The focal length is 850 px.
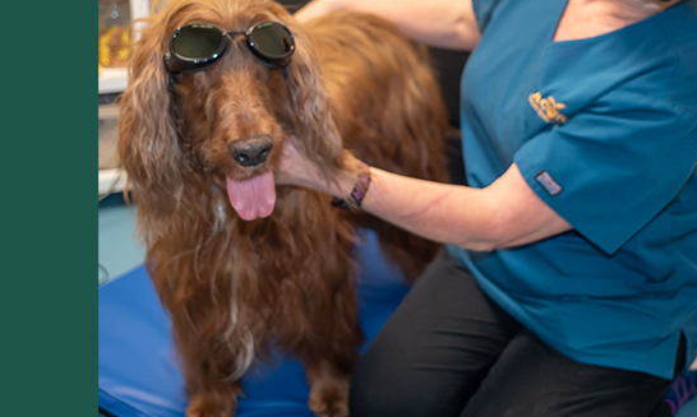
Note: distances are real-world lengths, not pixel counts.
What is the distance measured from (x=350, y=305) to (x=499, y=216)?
0.70 metres

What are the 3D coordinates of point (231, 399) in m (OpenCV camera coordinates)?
(-0.33, 0.54, 2.49)

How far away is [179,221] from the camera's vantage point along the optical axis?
2.12 meters

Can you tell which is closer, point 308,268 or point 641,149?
point 641,149

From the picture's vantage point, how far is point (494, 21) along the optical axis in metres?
2.31

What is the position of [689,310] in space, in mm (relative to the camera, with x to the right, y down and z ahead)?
(898, 272, 2159)

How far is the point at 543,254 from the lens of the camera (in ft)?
6.91

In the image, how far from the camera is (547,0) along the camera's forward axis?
2149 mm

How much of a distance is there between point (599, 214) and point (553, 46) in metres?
0.44

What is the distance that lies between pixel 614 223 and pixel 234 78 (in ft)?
2.99

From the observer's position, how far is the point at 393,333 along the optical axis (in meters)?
2.43

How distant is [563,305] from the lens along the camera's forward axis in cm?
209

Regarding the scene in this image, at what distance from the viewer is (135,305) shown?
120 inches

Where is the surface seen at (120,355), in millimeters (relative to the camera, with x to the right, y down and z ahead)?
(-710, 460, 2793)

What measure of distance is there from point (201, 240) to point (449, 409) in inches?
31.7

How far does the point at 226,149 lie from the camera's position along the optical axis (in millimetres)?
1736

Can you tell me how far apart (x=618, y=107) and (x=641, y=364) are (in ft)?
2.24

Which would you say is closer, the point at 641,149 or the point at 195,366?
the point at 641,149

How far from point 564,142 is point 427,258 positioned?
1.17m

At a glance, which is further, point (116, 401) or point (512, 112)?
point (116, 401)

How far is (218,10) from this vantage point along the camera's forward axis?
1.79 meters
